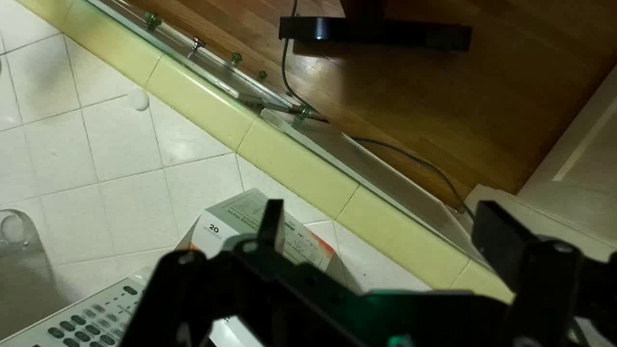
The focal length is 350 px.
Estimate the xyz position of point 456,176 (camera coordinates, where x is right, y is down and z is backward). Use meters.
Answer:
(0.531, 0.006, -1.295)

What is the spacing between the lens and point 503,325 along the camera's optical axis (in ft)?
0.246

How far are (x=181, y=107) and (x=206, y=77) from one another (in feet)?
0.171

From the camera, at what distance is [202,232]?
34.3cm

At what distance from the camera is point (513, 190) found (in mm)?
1264

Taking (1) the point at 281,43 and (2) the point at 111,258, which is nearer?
(2) the point at 111,258

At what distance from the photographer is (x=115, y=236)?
0.512 metres

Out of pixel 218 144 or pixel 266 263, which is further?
pixel 218 144

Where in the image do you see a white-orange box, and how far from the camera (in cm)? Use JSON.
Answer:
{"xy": [236, 217], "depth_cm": 35.4}

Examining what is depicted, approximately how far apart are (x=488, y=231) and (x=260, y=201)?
1.026ft

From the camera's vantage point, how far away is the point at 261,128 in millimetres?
448

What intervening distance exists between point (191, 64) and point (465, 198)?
110.3cm

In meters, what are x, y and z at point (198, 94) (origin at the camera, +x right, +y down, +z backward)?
(-0.146, -0.105, -0.461)

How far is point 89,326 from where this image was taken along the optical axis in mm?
346

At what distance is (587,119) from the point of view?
3.726 feet

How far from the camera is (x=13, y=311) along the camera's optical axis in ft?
1.860

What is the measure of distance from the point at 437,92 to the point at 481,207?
1215mm

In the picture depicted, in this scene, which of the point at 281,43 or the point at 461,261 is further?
the point at 281,43
